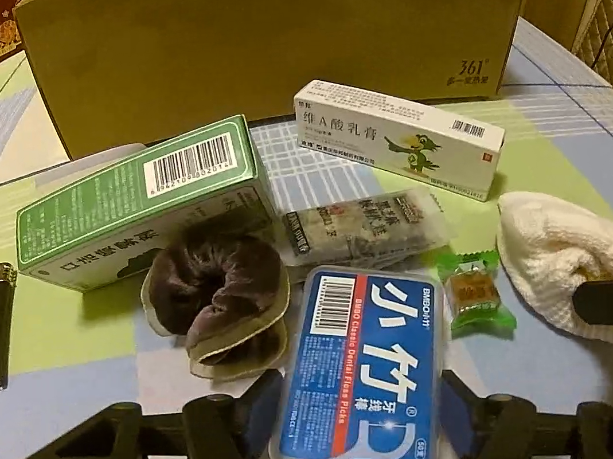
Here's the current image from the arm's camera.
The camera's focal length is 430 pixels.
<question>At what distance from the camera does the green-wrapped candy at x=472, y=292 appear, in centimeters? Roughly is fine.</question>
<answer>Around 19 centimeters</answer>
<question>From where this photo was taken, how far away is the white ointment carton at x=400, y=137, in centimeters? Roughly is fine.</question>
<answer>Around 23 centimeters</answer>
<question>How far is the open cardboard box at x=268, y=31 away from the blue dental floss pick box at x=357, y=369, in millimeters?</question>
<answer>Around 202 millimeters</answer>
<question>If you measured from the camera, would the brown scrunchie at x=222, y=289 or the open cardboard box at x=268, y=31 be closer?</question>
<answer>The brown scrunchie</answer>
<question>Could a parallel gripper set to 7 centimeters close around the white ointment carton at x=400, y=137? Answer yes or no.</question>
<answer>Yes</answer>
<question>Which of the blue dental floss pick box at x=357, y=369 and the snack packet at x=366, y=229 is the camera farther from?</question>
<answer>The snack packet</answer>
